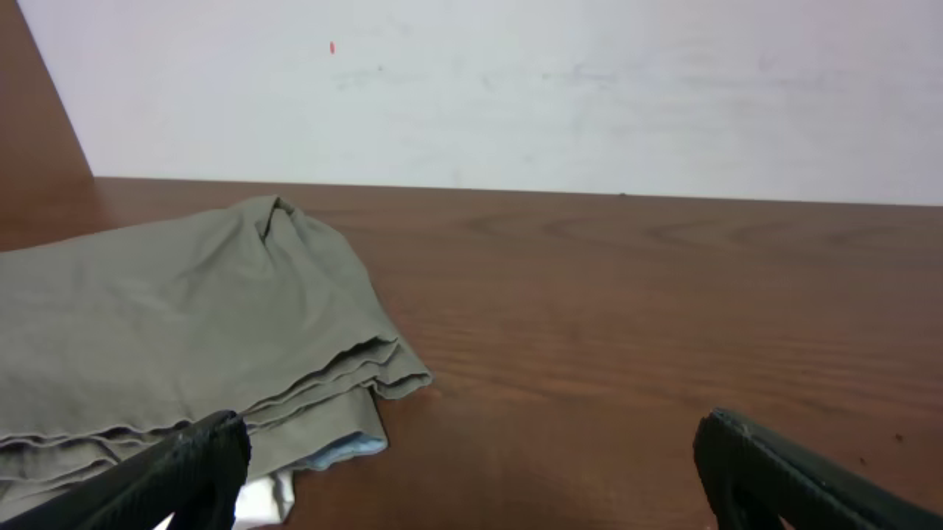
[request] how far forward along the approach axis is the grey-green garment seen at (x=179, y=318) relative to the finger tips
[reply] ~18.0 cm.
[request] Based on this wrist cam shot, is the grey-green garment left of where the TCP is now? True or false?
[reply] True.
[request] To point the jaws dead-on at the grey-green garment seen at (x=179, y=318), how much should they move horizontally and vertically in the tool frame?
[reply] Left by 18.4 cm, then down by 8.8 cm.
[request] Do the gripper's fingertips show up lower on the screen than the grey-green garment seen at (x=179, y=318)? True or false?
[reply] True.
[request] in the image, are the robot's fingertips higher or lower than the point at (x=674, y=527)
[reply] Higher.
